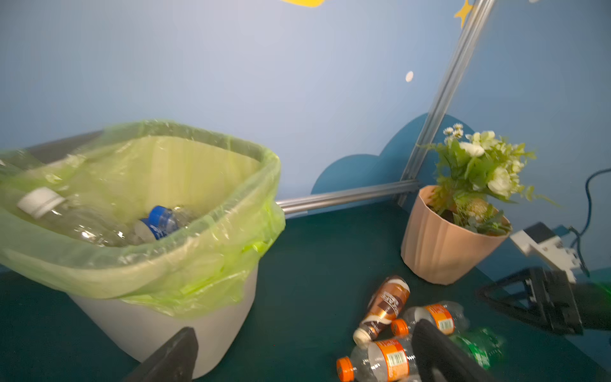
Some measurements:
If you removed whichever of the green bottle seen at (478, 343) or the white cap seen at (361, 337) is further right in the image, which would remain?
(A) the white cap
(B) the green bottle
(A) the white cap
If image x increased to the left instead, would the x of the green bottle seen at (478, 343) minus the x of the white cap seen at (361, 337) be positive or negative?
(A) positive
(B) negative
(B) negative
